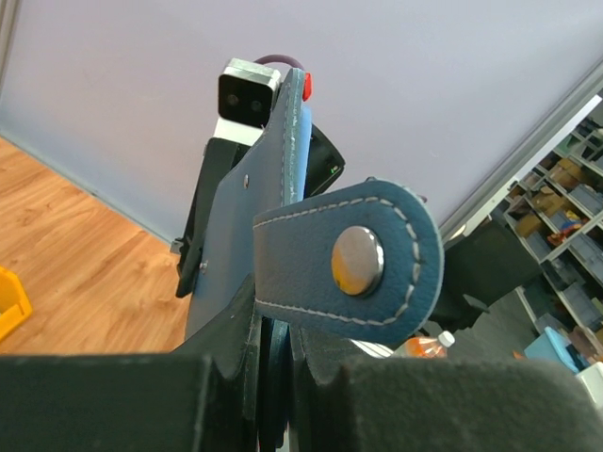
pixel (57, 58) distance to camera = 84.9 centimetres
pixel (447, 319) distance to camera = 244.9 centimetres
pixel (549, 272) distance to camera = 496.7 centimetres
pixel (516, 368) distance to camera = 3.4 centimetres
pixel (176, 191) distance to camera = 95.2 centimetres
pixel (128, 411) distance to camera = 3.0 centimetres
